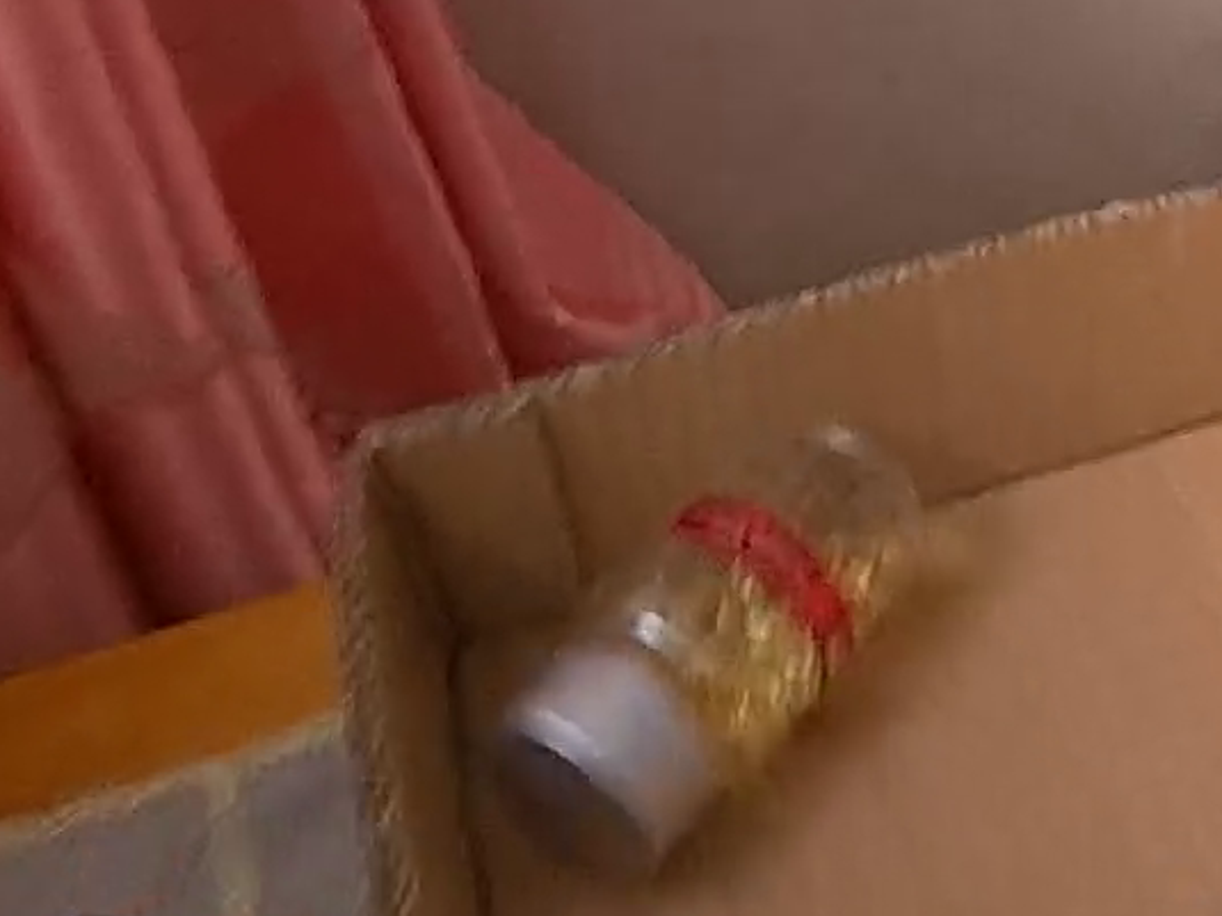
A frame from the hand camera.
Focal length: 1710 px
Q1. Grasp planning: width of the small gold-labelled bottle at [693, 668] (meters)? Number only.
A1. 0.041

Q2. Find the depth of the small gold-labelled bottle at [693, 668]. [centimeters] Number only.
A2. 30.1

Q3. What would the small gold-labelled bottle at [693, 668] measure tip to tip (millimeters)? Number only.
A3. 97

